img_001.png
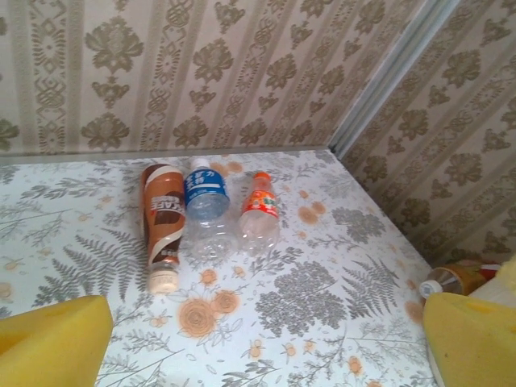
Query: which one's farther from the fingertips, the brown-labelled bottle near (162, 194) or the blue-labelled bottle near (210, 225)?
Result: the blue-labelled bottle
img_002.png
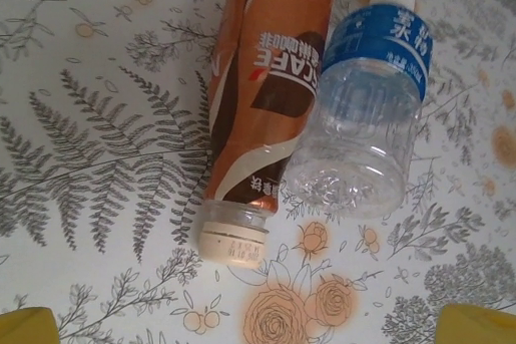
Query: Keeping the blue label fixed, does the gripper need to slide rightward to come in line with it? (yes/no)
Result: yes
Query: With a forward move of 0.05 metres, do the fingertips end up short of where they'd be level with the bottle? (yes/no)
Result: yes
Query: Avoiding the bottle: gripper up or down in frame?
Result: down
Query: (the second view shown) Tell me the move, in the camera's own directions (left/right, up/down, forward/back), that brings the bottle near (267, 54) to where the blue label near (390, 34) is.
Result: 0.071 metres to the right, then 0.023 metres up, then 0.036 metres forward
